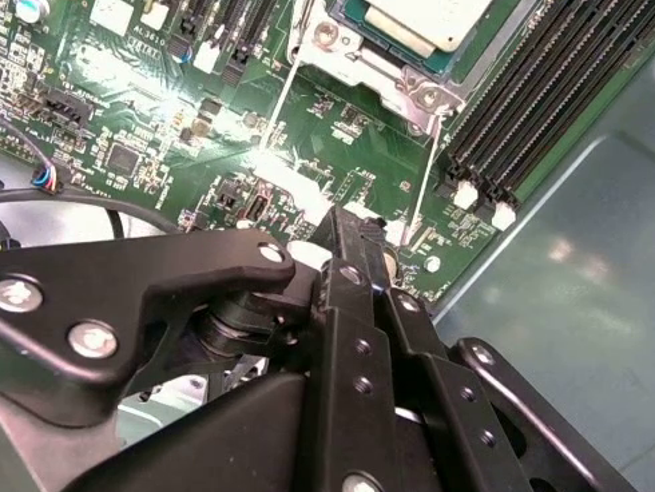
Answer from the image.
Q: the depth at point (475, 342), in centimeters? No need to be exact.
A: approx. 13 centimeters
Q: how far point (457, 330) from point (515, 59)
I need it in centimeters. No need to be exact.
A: approx. 12 centimeters
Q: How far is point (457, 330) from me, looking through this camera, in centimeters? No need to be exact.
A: approx. 25 centimeters
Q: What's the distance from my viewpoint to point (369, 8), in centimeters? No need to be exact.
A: approx. 19 centimeters
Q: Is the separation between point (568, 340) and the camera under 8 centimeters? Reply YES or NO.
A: NO
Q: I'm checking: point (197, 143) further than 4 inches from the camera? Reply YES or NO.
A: YES
